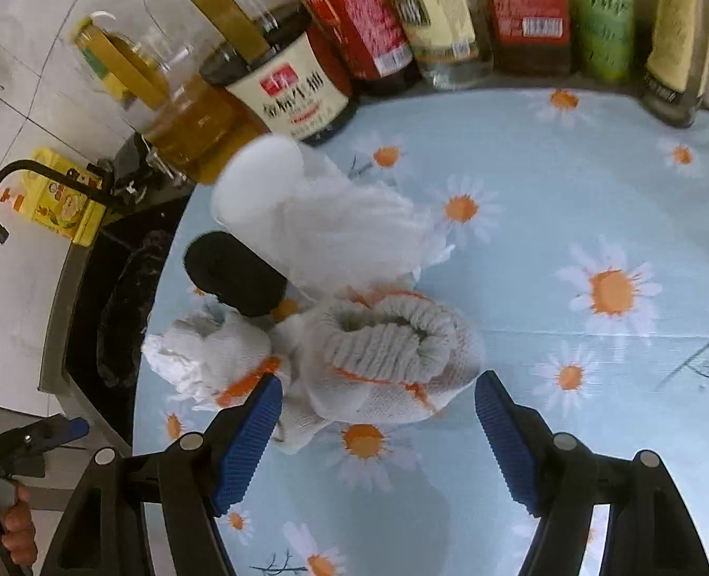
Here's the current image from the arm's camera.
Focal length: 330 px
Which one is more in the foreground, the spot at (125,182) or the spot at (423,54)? spot at (423,54)
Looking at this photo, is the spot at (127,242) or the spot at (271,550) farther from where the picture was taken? spot at (127,242)
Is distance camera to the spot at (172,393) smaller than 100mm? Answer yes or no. no
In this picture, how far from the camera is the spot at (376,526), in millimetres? 147
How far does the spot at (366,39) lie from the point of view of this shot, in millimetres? 196
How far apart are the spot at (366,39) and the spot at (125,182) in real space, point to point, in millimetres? 506
